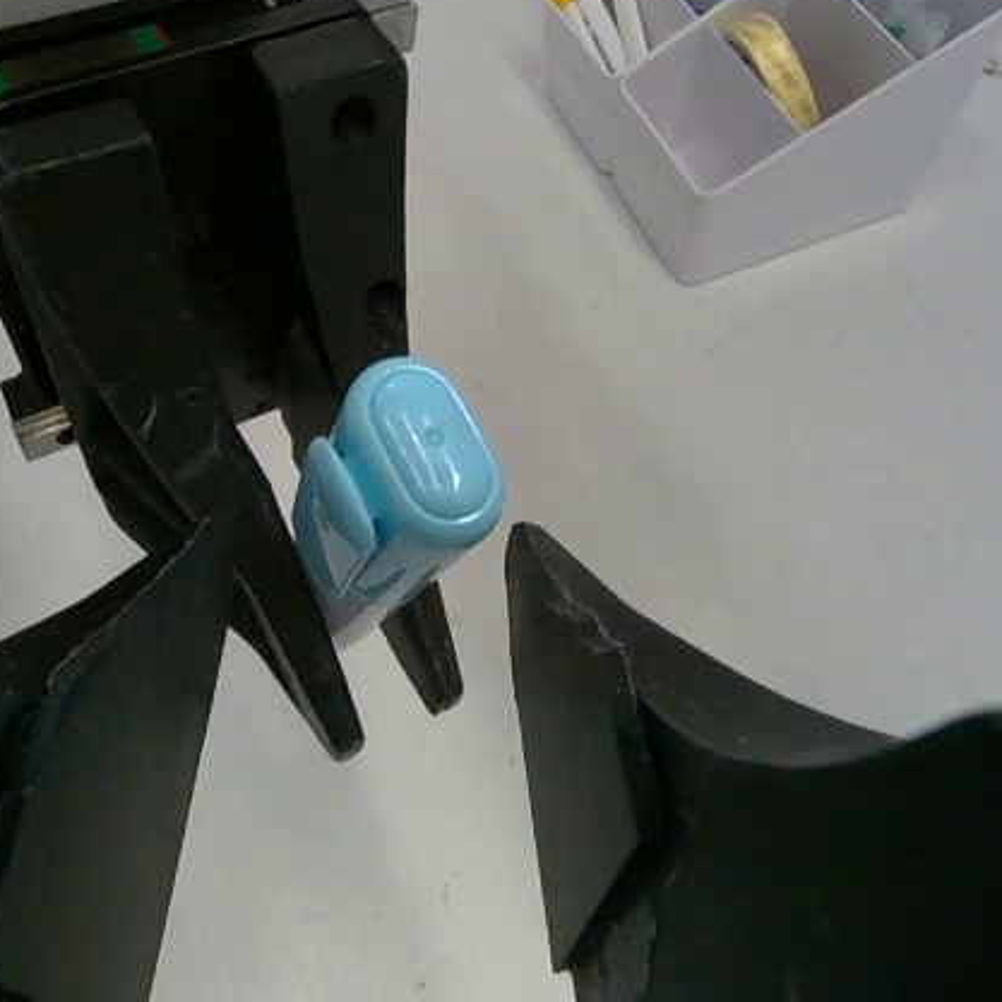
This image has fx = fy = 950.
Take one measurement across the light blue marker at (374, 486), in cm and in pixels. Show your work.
Actual size ≈ 2.2 cm
Edge pixels: (331, 432), (442, 571)
Size in the image = √((442 − 331)² + (571 − 432)²) = 178 px
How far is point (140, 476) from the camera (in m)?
0.180
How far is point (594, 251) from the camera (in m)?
0.526
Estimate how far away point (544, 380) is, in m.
0.486
